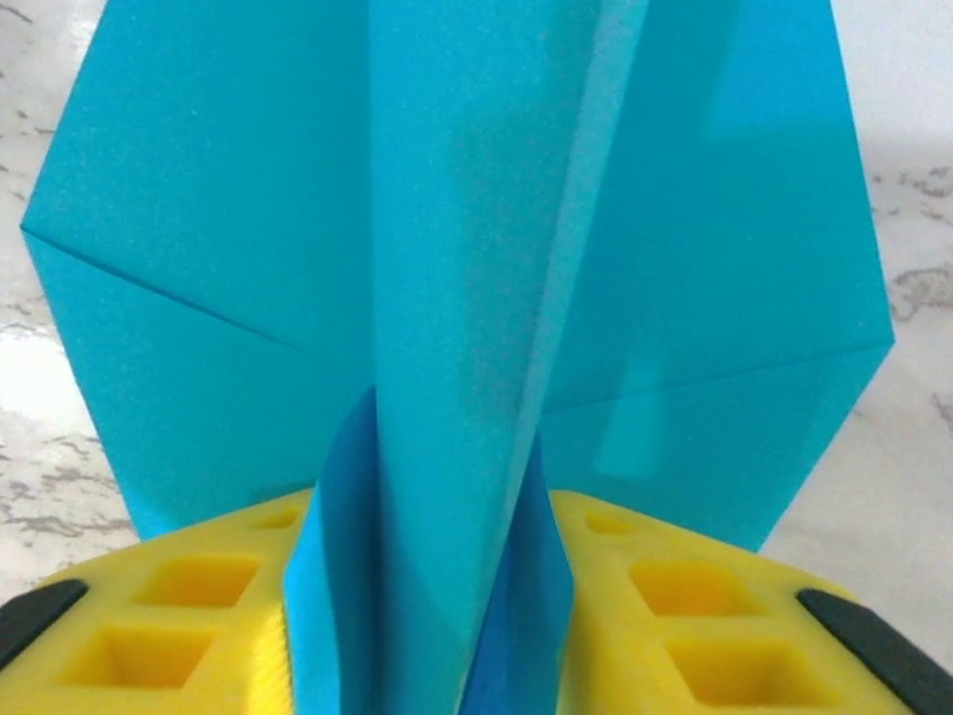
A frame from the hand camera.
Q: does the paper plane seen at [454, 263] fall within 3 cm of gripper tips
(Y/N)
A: N
